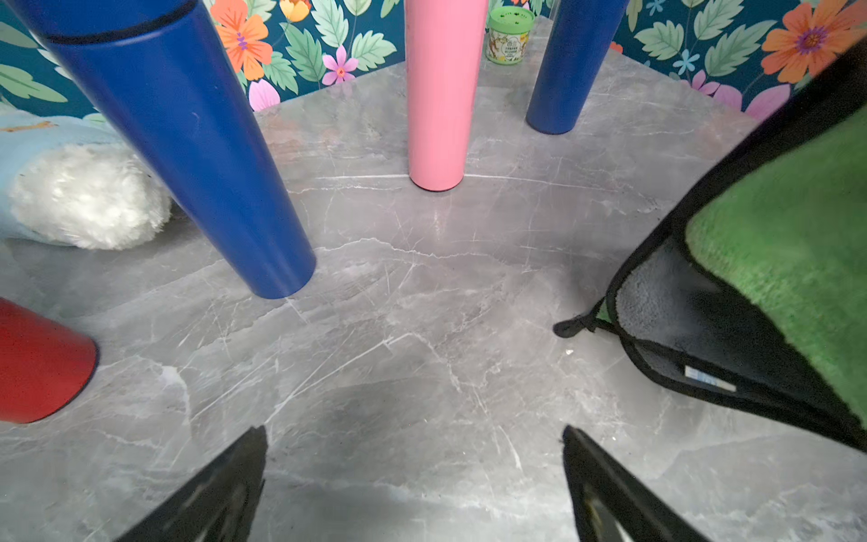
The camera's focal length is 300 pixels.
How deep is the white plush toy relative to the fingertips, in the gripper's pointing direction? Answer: 5.0 inches from the fingertips.
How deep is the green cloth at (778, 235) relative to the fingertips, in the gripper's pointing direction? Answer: 2.3 inches from the fingertips.
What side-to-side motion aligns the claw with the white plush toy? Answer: I'd say 8.3 inches left.
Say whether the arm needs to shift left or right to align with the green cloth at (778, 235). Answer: My answer: right.
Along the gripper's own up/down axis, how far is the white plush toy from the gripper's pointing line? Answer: 1.7 inches up in the tool frame.
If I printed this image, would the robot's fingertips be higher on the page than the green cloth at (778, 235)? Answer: No.
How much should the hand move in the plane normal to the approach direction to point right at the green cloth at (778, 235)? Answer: You'd move 6.0 inches right and 1.7 inches up.
